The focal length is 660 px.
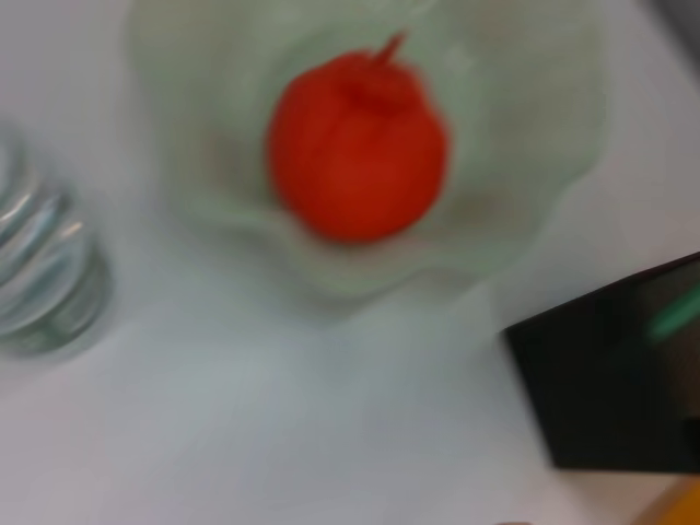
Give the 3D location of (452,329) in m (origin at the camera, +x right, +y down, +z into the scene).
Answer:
(0.048, 0.033, 0.335)

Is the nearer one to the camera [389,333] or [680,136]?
[389,333]

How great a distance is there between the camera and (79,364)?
0.972 ft

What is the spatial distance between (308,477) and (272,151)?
0.149m

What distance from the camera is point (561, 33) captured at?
33.1 cm

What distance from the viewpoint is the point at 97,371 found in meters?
0.297

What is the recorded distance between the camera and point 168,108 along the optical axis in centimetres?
29.2

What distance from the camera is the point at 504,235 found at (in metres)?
0.308

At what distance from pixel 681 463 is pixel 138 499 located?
8.55 inches

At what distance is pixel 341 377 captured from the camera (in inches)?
12.52

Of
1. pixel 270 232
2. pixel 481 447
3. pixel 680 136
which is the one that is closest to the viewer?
pixel 270 232

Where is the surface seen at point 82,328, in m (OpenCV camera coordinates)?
(-0.111, 0.026, 0.270)

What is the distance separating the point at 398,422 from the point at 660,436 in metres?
0.118

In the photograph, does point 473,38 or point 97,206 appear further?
point 473,38

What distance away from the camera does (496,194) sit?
332 millimetres

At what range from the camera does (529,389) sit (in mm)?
327

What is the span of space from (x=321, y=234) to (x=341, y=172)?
32 millimetres

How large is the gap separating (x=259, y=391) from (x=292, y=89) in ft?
0.458

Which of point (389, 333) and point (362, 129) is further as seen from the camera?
point (389, 333)

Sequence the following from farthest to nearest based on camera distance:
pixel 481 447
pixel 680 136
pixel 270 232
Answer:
pixel 680 136 → pixel 481 447 → pixel 270 232

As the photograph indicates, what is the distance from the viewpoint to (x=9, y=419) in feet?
0.935

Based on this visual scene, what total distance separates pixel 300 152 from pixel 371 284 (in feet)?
0.214

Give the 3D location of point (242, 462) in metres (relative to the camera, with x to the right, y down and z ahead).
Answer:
(-0.052, 0.089, 0.299)
